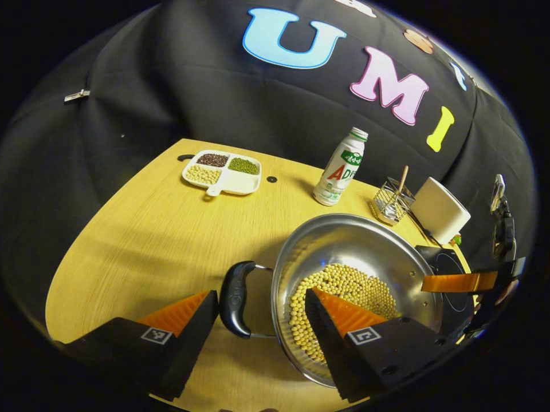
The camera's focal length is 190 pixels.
(1) How far into the scene is the point at 142,228, counting from the camera? (in centimeters)
Solution: Roughly 20.3 centimetres.
(2) What distance separates the point at 242,258 from the camera? (in centimeters)
Solution: About 23.0 centimetres.
(3) Is the point at 130,96 nearer the camera than the pot located at 352,268, or is it the reverse?
Solution: Closer: the pot located at 352,268
(4) Find how much deeper the point at 381,302 is than the point at 243,289 in this image. (in centimeters)
Solution: 9.1 centimetres.
(5) the point at 203,300 further than 5 centimetres from cam
(Y/N)
Solution: Y.
(6) How far is the point at 142,228 located from the pot located at 352,268? (in centimeters)
Solution: They're about 32.4 centimetres apart.
(7) Find the distance between the point at 150,266 and the camera. (in centimeters)
Solution: I'd say 16.7 centimetres.
